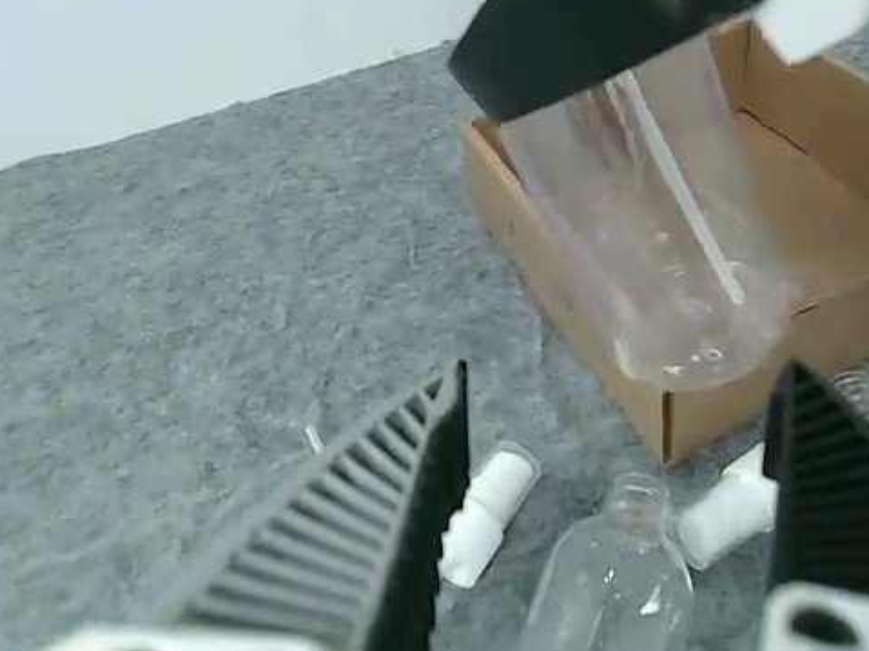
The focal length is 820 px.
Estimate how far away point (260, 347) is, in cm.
29.8
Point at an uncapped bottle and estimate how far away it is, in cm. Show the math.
Position in the image: (605, 606)
Opposite edges: (543, 574), (690, 574)
Size in the image = 690 - 543 = 147 px
Real size ~ 4.1 cm
Distance = focal length * real size / size in the image = 820 * 4.1 / 147 = 22.9 cm
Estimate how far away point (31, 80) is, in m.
0.392
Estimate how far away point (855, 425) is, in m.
0.106
